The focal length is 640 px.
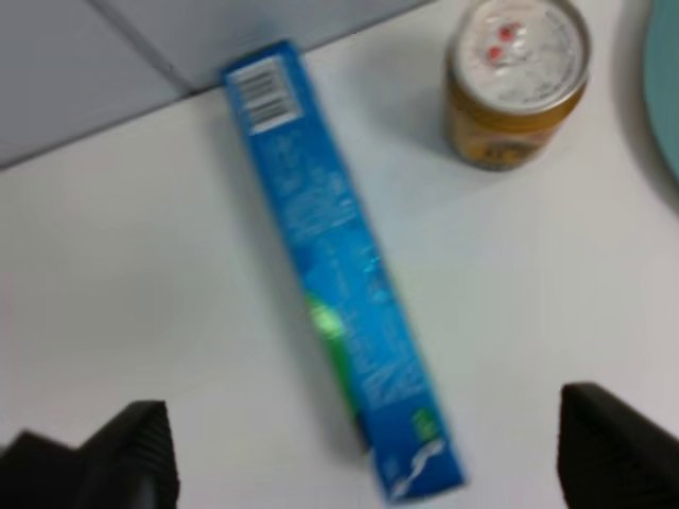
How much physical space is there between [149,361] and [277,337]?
68 mm

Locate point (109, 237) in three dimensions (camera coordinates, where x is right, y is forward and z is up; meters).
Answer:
(-0.127, 0.349, 0.011)

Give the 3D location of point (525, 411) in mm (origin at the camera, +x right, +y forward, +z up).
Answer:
(93, 334, -80)

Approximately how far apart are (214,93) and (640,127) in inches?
9.34

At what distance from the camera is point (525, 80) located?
0.28m

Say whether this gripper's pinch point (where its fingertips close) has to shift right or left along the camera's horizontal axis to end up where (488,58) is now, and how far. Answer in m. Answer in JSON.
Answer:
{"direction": "right", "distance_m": 0.059}

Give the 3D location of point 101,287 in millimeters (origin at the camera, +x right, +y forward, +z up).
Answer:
(-130, 346, -16)

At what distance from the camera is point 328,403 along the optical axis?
1.098 feet

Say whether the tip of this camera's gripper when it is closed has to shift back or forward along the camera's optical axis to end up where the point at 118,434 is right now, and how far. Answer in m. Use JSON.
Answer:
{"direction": "back", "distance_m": 0.024}

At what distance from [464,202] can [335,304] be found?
0.10 meters

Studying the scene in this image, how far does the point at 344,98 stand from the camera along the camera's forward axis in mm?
364

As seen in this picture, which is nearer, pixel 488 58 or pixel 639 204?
pixel 488 58

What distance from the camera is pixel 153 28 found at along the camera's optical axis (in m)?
0.31

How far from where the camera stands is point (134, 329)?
342 millimetres

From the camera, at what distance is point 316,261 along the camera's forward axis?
31.5cm

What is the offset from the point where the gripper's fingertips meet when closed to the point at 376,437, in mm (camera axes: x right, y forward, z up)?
(11, 176, -53)

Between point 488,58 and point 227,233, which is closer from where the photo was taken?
point 488,58

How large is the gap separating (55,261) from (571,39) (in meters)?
0.28

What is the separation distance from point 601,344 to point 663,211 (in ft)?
0.26

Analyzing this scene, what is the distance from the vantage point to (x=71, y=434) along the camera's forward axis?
0.34 metres

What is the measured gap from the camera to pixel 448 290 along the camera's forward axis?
0.34 m

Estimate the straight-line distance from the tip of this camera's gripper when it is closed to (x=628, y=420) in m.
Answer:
0.05

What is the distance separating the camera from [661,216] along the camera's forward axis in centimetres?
35.1

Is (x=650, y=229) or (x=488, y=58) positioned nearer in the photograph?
(x=488, y=58)

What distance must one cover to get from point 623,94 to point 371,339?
0.20 meters
